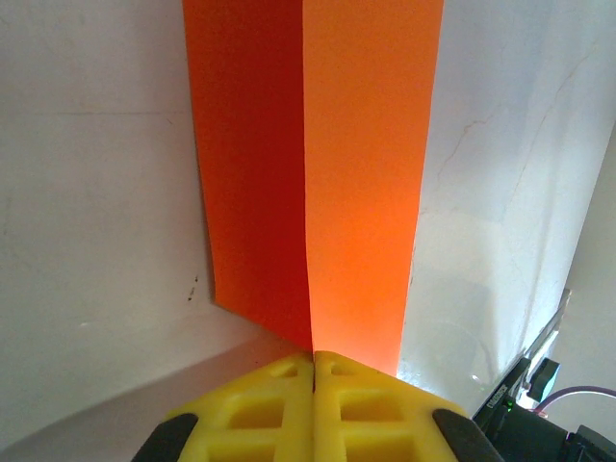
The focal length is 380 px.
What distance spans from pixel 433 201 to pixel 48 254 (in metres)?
0.151

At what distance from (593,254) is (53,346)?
68.3 centimetres

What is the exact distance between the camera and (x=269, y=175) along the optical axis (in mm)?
78

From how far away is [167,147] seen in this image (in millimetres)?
81

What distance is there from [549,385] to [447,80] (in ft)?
1.702

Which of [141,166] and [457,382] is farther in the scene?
[457,382]

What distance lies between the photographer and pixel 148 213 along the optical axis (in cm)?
8.2

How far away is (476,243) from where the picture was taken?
23.2 cm

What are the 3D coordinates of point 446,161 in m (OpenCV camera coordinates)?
(0.063, -0.032, 0.173)

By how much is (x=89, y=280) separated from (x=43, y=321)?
0.011m

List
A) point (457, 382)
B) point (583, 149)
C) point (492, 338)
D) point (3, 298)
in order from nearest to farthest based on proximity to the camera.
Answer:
point (3, 298), point (457, 382), point (492, 338), point (583, 149)

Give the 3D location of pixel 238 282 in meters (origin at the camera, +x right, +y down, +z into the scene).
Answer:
(-0.017, 0.013, 0.093)

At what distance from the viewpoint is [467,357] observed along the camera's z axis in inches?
11.25

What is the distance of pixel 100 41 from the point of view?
6.7cm

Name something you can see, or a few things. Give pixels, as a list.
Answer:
- paper (366, 173)

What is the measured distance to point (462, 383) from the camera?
298 millimetres

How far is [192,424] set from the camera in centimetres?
6.1
